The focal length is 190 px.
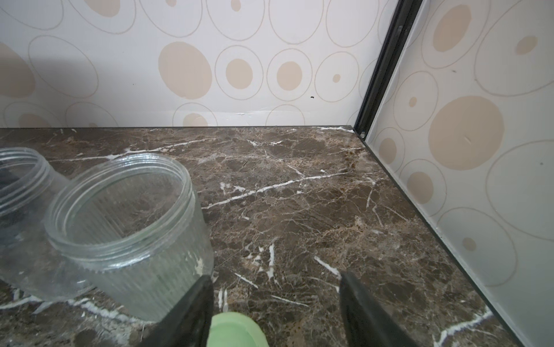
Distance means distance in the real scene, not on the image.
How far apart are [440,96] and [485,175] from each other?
0.456ft

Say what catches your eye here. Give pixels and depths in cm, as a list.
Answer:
- ribbed jar [128,240]: 10.3 cm
- green lid [234,328]: 17.7 cm

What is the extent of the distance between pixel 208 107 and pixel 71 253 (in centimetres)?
40.5

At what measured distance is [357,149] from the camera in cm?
41.7

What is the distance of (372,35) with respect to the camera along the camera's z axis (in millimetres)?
408

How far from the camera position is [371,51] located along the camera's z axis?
42.7 centimetres

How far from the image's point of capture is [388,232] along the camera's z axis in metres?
0.27

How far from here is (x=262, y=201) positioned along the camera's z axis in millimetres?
298

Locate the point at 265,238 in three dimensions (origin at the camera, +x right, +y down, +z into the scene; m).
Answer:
(-0.014, 0.081, 0.255)

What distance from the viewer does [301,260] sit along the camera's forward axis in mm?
238

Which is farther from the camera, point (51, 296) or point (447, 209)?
point (447, 209)

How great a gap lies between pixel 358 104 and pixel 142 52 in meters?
0.50

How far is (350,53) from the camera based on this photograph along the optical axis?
1.396ft

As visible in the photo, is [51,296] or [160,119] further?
[160,119]

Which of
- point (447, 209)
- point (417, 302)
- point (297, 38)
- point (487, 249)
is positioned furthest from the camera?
point (297, 38)

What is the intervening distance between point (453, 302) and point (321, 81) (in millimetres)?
422

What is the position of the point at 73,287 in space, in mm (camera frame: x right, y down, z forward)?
(-210, 111, 201)

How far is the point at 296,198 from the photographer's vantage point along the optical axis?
12.09 inches
